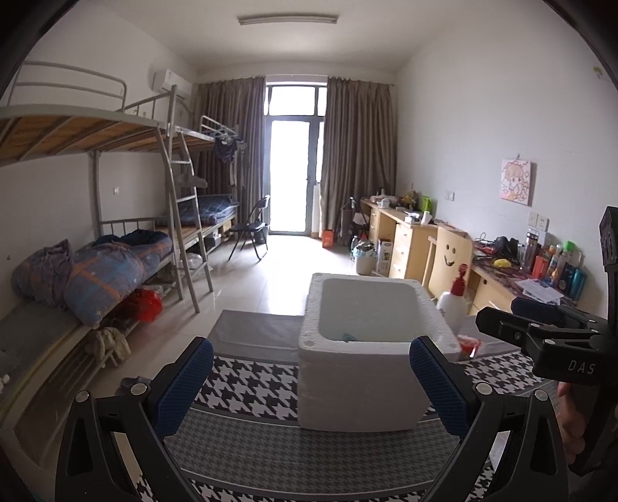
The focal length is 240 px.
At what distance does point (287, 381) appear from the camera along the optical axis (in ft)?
1.186

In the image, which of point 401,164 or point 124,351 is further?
point 401,164

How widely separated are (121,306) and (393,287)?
1.844 meters

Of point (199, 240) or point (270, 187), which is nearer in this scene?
point (199, 240)

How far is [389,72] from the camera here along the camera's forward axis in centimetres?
280.8

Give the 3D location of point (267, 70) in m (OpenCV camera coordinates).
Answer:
(-0.708, -3.207, 2.808)

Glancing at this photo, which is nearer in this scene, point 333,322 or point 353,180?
point 333,322

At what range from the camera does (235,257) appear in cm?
295.2

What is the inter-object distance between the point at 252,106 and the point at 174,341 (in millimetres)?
3478

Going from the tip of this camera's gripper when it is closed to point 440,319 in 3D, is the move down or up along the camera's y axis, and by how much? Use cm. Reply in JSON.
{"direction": "down", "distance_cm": 2.7}

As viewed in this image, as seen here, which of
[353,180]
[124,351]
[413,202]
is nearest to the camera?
[124,351]

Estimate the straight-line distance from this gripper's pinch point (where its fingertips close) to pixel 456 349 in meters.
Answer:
0.178

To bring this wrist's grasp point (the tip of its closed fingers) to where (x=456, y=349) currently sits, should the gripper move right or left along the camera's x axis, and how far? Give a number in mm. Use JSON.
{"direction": "right", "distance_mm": 154}

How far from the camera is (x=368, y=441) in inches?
10.03

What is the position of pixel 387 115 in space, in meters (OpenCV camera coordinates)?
(1.239, -2.484, 3.117)

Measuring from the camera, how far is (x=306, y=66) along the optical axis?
279.7 centimetres

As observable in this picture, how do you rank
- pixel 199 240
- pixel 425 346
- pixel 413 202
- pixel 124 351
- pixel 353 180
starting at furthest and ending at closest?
pixel 353 180, pixel 413 202, pixel 199 240, pixel 124 351, pixel 425 346

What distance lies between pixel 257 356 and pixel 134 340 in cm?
151.2

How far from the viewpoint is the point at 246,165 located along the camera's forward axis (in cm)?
337.2

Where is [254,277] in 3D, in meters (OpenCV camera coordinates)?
(-0.595, 0.085, 2.465)

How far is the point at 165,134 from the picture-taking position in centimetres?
137.1

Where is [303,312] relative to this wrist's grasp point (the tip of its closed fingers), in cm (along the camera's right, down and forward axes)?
(-5.7, 32.3, 178.6)

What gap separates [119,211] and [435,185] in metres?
3.551

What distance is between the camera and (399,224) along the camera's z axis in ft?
6.598

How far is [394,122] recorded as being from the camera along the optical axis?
3.157 m

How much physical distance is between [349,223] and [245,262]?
1524 millimetres

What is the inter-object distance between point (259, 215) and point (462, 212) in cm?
255.1
